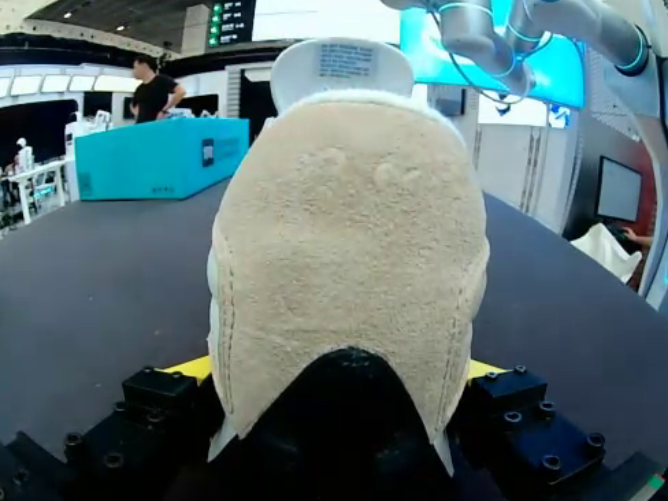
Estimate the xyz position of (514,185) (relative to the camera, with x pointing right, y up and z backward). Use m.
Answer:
(2.561, 0.916, -3.480)

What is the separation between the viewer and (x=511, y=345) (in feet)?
0.521

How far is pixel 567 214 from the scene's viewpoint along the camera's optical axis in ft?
4.678

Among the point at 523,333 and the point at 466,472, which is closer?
the point at 466,472

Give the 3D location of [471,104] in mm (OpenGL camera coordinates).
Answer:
(2359, 2495, -4115)

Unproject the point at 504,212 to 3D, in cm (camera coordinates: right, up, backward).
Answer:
(32.4, 7.0, -48.1)

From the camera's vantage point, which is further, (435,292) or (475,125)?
(475,125)

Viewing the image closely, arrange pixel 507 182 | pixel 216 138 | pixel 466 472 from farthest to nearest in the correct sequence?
pixel 507 182 → pixel 216 138 → pixel 466 472

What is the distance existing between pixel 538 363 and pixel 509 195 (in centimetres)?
431.5

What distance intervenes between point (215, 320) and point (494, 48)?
548 millimetres

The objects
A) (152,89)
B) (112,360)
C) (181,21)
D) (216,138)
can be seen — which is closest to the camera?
(112,360)

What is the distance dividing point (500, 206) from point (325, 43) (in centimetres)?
53.3

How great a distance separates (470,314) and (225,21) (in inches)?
295.76

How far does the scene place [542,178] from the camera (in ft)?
9.279

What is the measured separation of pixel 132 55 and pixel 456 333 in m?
8.323

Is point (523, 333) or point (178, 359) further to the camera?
point (523, 333)

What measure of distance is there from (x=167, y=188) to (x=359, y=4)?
6.206 m

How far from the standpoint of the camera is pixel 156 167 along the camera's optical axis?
41.7 centimetres

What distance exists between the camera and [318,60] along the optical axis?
0.129 metres

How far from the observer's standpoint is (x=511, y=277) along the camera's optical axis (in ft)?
0.810

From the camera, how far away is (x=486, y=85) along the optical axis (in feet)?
3.718

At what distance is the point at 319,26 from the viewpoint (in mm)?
4604

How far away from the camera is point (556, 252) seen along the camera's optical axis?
0.316 metres
